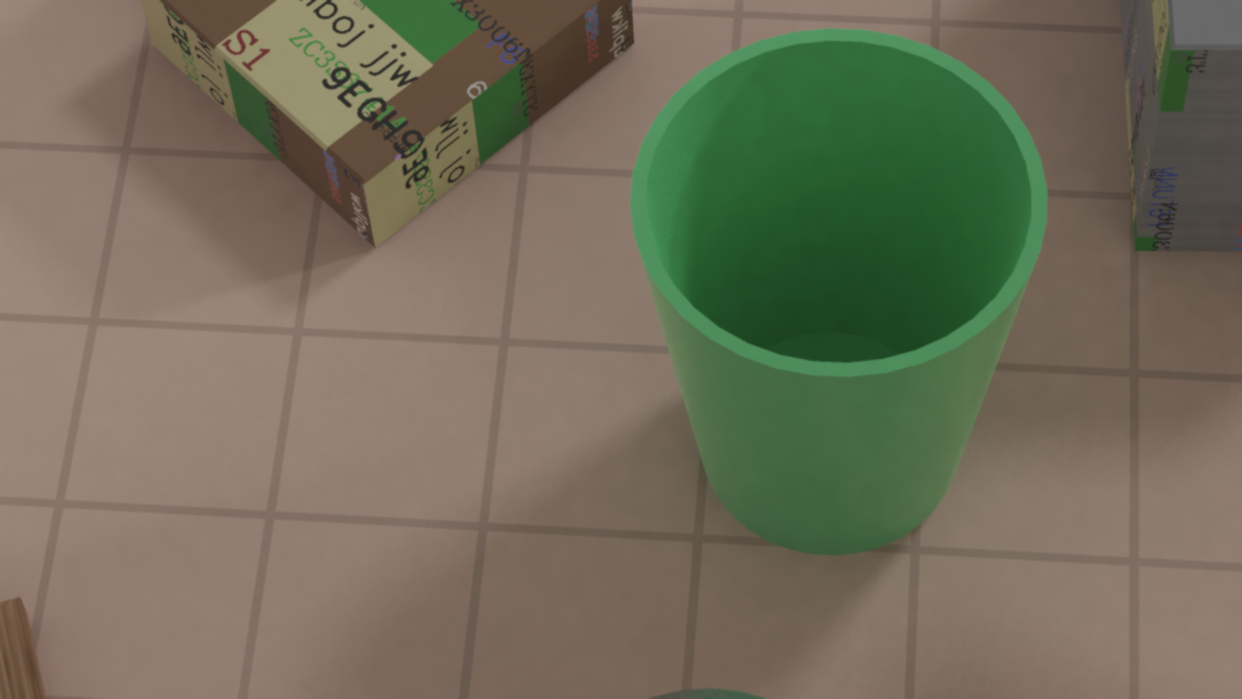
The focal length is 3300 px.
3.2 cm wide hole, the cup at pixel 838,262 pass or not No.
